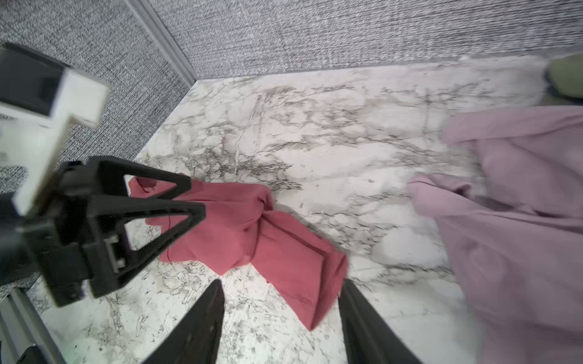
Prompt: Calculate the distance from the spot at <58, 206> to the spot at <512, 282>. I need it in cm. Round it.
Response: Somewhere around 38 centimetres.

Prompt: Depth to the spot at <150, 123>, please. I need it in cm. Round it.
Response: Depth: 69 centimetres.

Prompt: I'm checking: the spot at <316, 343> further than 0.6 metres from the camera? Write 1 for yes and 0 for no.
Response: 0

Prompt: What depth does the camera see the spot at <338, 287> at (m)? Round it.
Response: I'd estimate 0.26 metres.

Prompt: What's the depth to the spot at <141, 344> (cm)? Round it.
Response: About 31 centimetres.

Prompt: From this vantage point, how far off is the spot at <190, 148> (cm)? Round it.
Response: It's roughly 54 centimetres from the lens.

